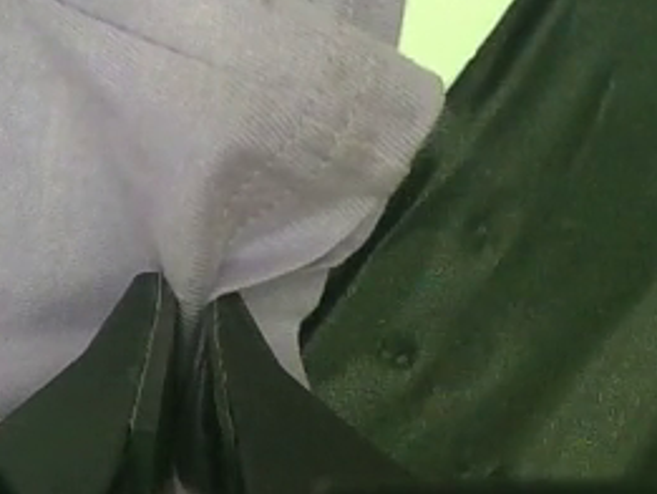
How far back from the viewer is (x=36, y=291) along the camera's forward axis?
14.4 cm

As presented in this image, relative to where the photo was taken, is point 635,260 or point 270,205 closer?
point 270,205

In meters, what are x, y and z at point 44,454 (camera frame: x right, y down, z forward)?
(-0.024, 0.017, 0.081)

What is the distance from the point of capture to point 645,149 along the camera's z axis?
0.567 ft

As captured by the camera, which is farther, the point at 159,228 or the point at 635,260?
the point at 635,260

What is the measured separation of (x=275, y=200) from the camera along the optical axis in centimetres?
14.7

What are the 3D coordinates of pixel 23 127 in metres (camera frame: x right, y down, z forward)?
(-0.045, -0.018, 0.142)

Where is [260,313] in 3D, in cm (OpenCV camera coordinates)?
(-1.1, 1.0, 15.3)

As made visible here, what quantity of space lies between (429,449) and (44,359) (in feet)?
0.214

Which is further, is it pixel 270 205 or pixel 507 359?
pixel 507 359

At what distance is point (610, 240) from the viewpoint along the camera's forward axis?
0.568 feet

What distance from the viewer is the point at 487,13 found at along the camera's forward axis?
162 millimetres

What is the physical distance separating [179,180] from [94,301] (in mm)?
23

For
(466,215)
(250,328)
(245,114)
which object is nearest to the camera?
(250,328)

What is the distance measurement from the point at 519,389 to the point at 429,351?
0.057 feet

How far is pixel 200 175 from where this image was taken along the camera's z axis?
0.465ft

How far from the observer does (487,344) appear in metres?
0.169

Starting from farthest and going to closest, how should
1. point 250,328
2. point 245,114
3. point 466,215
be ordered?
point 466,215, point 245,114, point 250,328

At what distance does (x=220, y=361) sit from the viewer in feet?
0.364

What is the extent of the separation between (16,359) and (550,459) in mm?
91

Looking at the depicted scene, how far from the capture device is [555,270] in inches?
6.74

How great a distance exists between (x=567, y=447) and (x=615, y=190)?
0.144 ft

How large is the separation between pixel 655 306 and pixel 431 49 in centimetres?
5.9
